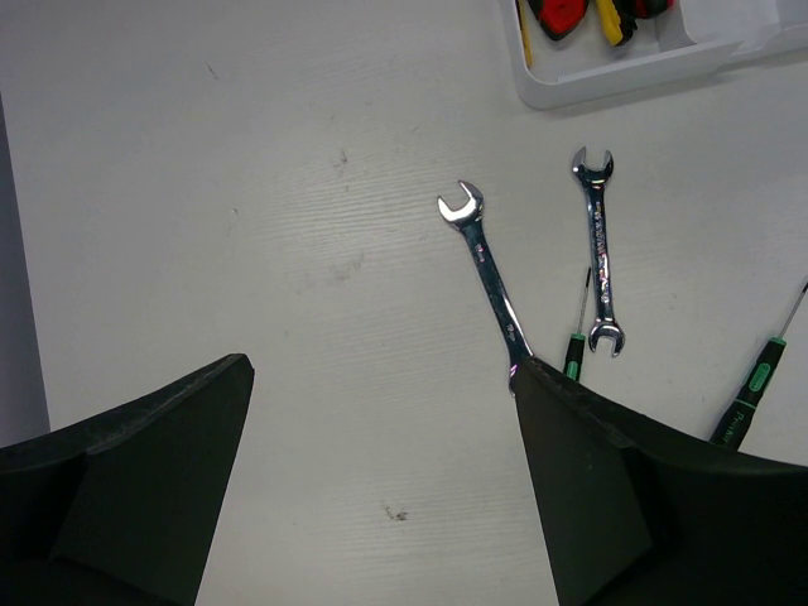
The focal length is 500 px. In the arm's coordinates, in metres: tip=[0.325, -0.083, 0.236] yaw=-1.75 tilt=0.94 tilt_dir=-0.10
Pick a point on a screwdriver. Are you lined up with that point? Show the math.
Screwdriver: pixel (736, 422)
Going straight down, the gripper lands at: (424, 348)
Offset right in the picture ≈ 0.213 m
Offset up in the picture ≈ -0.048 m
Picture right, in the arm's axes = (cos(yaw), sin(yaw)) = (cos(-1.75), sin(-1.75)) = (-0.178, -0.984)
Picture up, in the arm's axes = (-sin(yaw), cos(yaw)) = (0.984, -0.178)
Move = offset right × picture right + offset up × picture up = 0.213 × (-0.178, -0.984) + (-0.048) × (0.984, -0.178) = (-0.085, -0.201) m
Goal = tip + move = (0.325, -0.083) + (-0.085, -0.201) = (0.240, -0.284) m
Length of the move = √((-0.085)² + (-0.201)²) = 0.218 m
Lined up (within 0.02 m)? 0.218 ≥ 0.02, so no
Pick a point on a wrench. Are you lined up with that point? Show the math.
Wrench: pixel (594, 179)
Going straight down, the gripper lands at: (424, 348)
Offset right in the picture ≈ 0.122 m
Offset up in the picture ≈ 0.123 m
Picture right, in the arm's axes = (cos(yaw), sin(yaw)) = (cos(-1.75), sin(-1.75)) = (-0.178, -0.984)
Picture up, in the arm's axes = (-sin(yaw), cos(yaw)) = (0.984, -0.178)
Move = offset right × picture right + offset up × picture up = 0.122 × (-0.178, -0.984) + 0.123 × (0.984, -0.178) = (0.099, -0.142) m
Goal = tip + move = (0.325, -0.083) + (0.099, -0.142) = (0.424, -0.225) m
Length of the move = √(0.099² + (-0.142)²) = 0.173 m
Lined up (within 0.02 m)? 0.173 ≥ 0.02, so no
